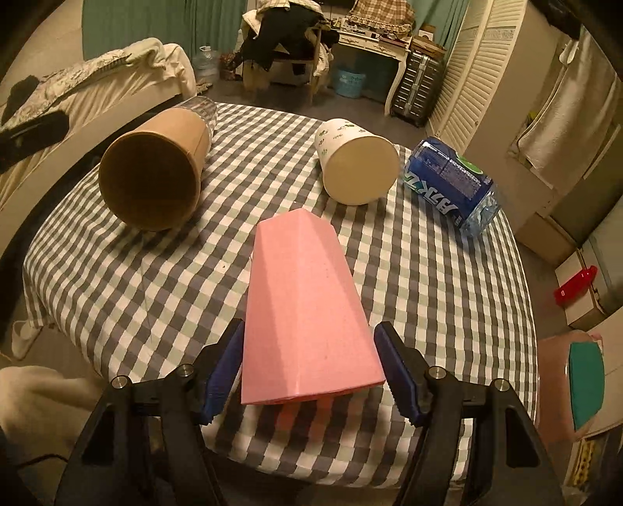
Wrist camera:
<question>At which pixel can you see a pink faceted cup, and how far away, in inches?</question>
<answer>308,308, 3.5 in</answer>
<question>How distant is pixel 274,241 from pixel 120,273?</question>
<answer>5.1 in</answer>
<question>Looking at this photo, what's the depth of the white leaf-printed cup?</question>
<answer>7.3 in</answer>
